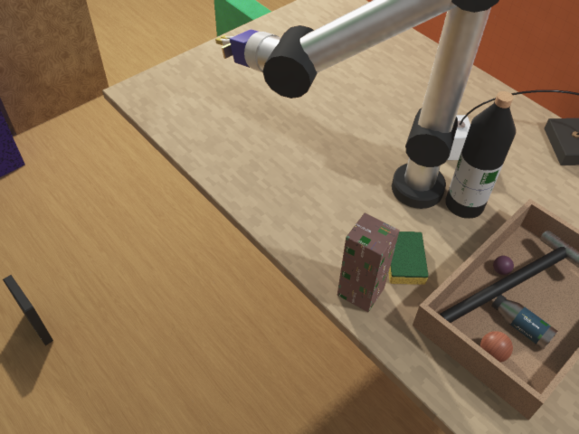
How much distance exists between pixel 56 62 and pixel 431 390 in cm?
232.4

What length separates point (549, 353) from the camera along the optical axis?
1.15 meters

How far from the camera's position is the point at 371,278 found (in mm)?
1117

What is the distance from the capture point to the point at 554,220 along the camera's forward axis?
127.1cm

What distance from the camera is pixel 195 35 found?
11.024 ft

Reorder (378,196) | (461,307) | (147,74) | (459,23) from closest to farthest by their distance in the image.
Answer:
(459,23), (461,307), (378,196), (147,74)

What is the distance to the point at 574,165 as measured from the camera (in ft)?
4.83

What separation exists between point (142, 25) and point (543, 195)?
2.65m

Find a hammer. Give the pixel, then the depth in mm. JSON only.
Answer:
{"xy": [517, 277], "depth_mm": 1190}

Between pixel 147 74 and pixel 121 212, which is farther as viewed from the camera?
pixel 121 212

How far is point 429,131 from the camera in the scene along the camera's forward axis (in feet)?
4.01

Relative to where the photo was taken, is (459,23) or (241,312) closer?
(459,23)

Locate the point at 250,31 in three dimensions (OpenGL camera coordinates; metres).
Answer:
(-0.078, 0.370, -1.217)

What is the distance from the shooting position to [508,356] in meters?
1.11

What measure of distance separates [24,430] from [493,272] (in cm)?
157.5

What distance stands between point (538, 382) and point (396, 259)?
1.135ft

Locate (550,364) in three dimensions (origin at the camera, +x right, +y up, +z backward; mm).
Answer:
(486, -275, -1139)

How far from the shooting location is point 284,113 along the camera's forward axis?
156.9 centimetres
